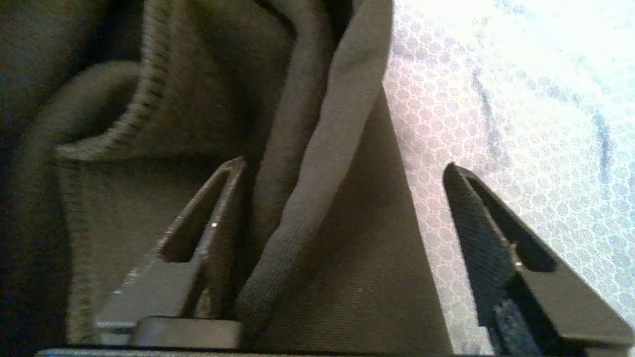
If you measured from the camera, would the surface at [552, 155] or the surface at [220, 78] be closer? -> surface at [220, 78]
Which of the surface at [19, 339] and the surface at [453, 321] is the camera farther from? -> surface at [453, 321]
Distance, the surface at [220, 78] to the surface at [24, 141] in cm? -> 7.2
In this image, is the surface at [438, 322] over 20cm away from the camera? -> no
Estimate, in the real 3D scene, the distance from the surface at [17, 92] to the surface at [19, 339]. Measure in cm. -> 8.2
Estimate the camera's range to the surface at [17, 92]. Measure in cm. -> 10.9
